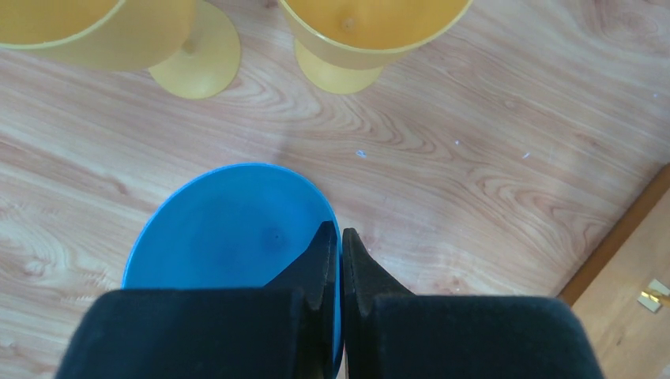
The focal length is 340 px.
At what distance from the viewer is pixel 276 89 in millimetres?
272

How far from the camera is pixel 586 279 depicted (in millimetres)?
304

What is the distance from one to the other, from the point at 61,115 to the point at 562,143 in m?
0.415

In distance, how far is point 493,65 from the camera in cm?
28.1

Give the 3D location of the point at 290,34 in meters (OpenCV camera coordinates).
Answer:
(-0.040, -0.124, 0.266)

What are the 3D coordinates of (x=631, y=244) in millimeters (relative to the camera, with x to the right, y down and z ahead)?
(255, 45, 295)

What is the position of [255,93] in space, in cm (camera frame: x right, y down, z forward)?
(-6.8, -7.9, 27.1)

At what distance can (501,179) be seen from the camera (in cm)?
29.8

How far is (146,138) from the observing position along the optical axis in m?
0.271

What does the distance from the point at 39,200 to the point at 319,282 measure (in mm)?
303

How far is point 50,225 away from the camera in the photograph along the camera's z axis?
276 millimetres

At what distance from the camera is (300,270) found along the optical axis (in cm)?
9.6

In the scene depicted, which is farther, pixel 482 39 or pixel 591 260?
pixel 591 260

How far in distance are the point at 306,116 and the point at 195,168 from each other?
0.100 meters

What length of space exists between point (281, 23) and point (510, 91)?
195 millimetres

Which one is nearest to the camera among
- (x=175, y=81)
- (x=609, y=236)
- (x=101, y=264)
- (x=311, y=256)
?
(x=311, y=256)

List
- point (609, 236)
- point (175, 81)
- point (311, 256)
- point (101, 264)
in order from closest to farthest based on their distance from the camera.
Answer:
1. point (311, 256)
2. point (175, 81)
3. point (101, 264)
4. point (609, 236)

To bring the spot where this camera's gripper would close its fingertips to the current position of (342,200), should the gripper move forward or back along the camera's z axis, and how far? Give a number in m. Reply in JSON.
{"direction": "forward", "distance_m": 0.141}

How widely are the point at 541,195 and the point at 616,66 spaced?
125 mm

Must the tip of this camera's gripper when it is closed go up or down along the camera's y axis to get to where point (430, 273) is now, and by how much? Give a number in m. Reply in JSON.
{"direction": "down", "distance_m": 0.054}

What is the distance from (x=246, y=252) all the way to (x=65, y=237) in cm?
21.9

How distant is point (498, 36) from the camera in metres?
0.278

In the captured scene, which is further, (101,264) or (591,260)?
(591,260)

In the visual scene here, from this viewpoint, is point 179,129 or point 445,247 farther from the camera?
point 445,247

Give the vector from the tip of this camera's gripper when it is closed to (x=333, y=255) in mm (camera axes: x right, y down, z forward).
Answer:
(-2, 2, -38)

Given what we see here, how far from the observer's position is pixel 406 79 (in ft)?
0.912

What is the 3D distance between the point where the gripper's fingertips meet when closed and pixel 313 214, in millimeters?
15
